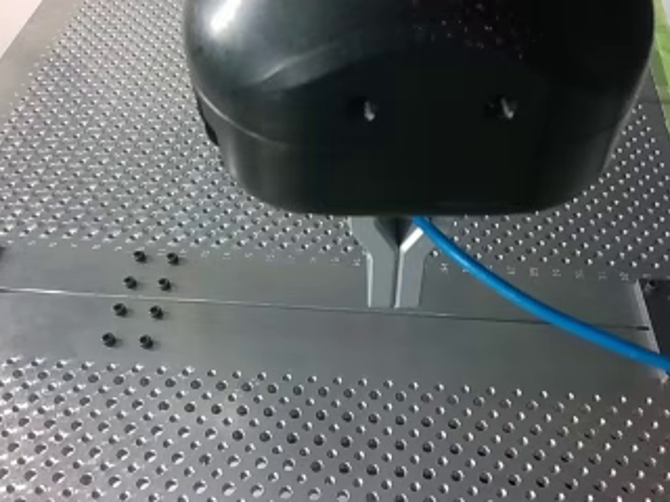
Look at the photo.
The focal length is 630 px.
Prompt: the spot at pixel (139,197) vs the spot at pixel (70,467), which is further away
Response: The spot at pixel (139,197).

Prompt: distance from camera to the spot at pixel (118,356)?
Response: 0.512 metres.

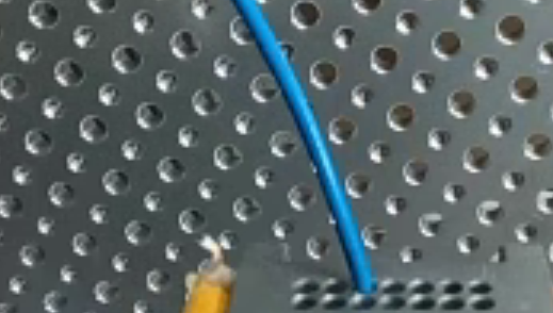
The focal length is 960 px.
Prompt: the spot at pixel (503,94) vs the spot at pixel (94,237), which is further away
Response: The spot at pixel (94,237).

Prompt: distance from camera to the spot at pixel (180,174)?
Response: 0.332 metres.

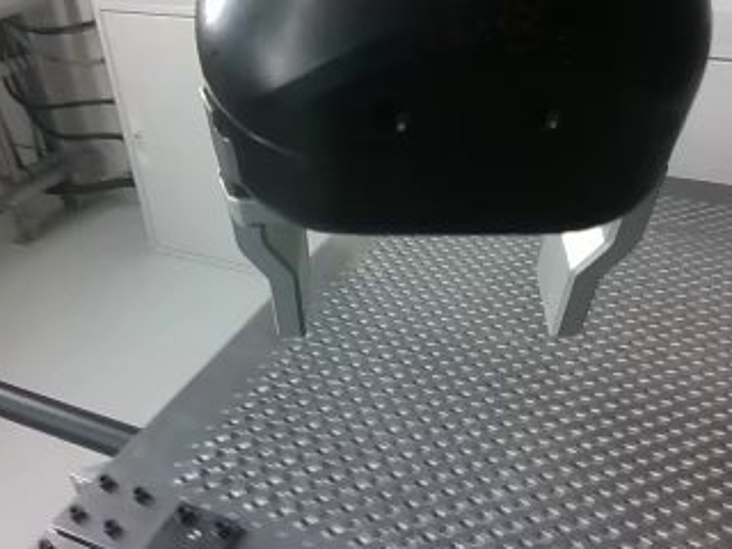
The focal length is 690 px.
Prompt: the spot at pixel (367,360) vs the spot at pixel (191,46), which is further away
Response: The spot at pixel (191,46).

Prompt: distance from camera to the spot at pixel (37,156)?
Response: 2.247 metres.

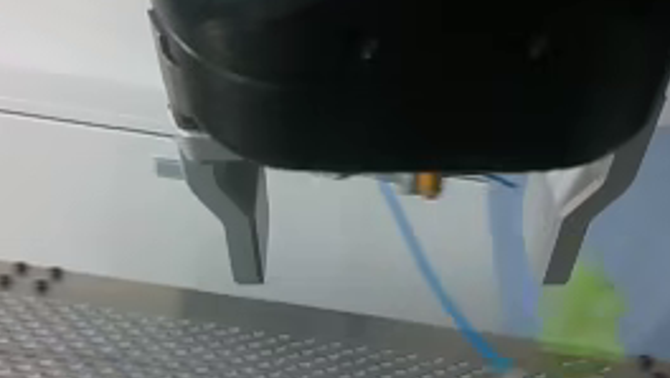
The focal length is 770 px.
Prompt: the spot at pixel (34,77) vs the spot at pixel (399,229), which is further away
Response: The spot at pixel (34,77).

Prompt: distance from camera to the spot at pixel (11,204)?
Response: 1.134 metres.

